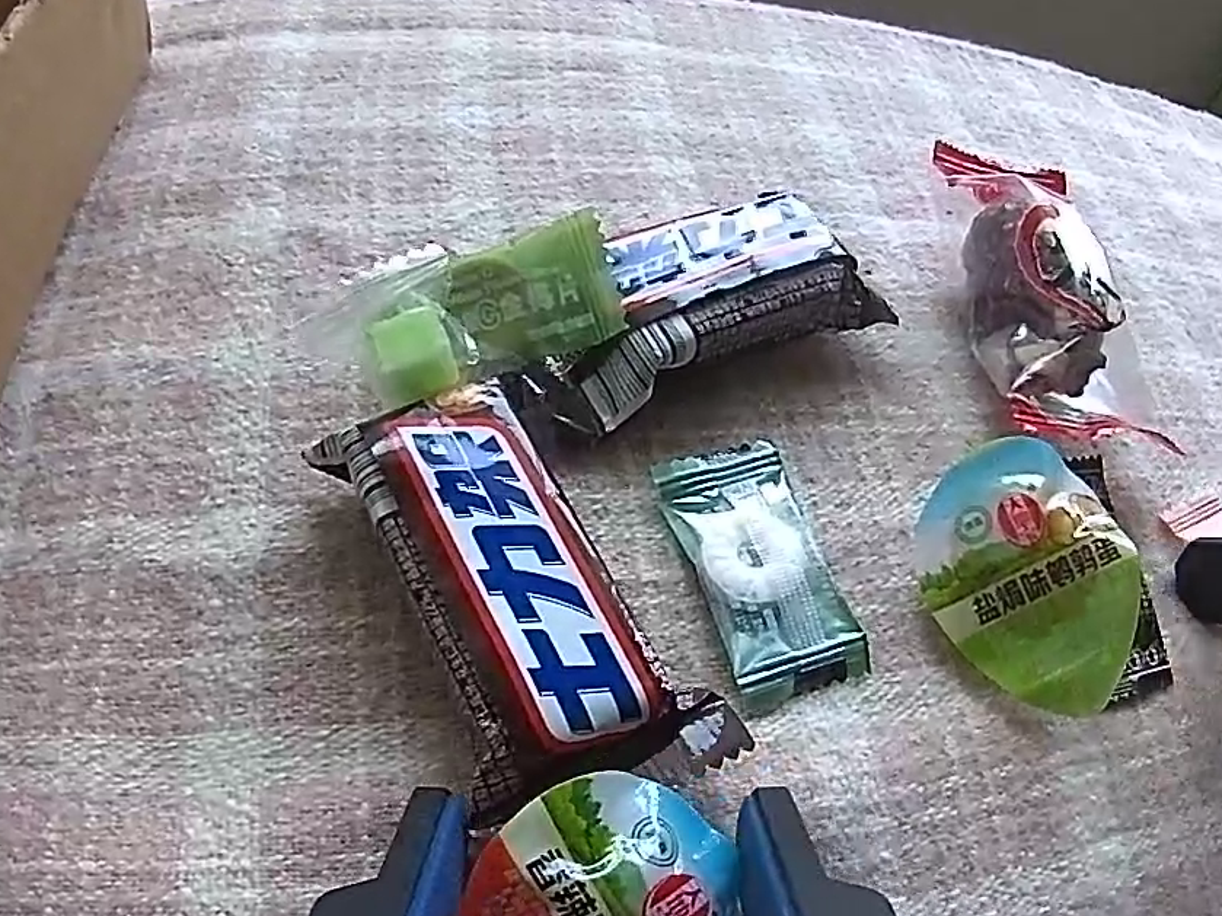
Horizontally in the image, is the green package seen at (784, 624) on the left or the right of the cardboard box seen at (64, 26)? Right
In the picture, does the path from the green package to the cardboard box seen at (64, 26) go down or up? Up
